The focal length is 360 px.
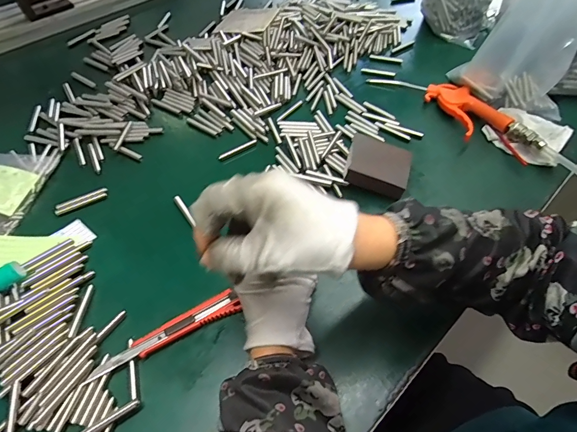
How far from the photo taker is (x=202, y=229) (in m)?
0.234

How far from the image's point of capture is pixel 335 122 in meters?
0.535

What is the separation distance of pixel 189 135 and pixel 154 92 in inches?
4.55

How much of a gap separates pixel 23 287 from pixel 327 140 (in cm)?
39.8

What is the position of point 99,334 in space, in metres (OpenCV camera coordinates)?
(-0.182, 0.115, 0.364)

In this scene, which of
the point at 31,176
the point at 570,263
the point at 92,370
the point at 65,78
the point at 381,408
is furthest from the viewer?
the point at 65,78

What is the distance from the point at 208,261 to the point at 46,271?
27.3 centimetres

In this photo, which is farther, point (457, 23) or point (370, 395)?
point (457, 23)

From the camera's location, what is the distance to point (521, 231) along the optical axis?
10.07 inches

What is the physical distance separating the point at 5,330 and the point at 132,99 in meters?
0.364

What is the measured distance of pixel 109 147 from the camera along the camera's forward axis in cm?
53.0

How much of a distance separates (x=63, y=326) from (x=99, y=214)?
14.5 centimetres

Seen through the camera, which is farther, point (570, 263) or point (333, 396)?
point (333, 396)

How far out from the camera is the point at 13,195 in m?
0.463

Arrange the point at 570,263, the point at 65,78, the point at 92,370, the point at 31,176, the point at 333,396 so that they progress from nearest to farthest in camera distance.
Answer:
1. the point at 570,263
2. the point at 333,396
3. the point at 92,370
4. the point at 31,176
5. the point at 65,78

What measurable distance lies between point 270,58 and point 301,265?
511 mm

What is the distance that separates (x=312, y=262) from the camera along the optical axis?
0.222 m

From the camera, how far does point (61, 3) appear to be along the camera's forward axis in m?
0.708

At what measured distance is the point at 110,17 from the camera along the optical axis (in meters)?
0.737

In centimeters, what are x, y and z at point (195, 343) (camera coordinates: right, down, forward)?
(-9.0, 12.6, 36.2)

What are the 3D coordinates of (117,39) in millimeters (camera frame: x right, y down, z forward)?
(-322, -337, 712)

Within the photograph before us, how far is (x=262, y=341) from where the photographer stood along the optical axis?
1.019ft

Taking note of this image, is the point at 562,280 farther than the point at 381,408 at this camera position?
No
